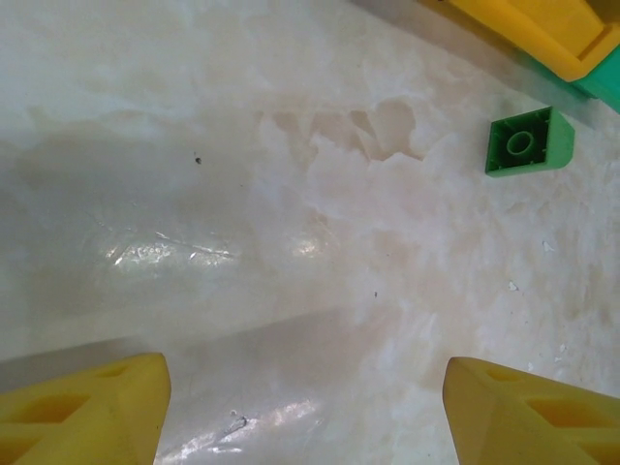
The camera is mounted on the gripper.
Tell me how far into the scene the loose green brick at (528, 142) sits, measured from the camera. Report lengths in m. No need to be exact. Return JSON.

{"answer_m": 0.20}

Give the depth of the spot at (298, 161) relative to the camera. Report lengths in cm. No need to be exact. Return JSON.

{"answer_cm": 14}

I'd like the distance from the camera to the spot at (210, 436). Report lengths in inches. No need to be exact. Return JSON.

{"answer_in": 5}

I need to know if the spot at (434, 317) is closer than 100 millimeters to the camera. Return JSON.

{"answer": false}

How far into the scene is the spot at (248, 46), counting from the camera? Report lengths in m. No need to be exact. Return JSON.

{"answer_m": 0.13}

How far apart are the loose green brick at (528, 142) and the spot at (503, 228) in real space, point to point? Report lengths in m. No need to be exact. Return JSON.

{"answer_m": 0.05}

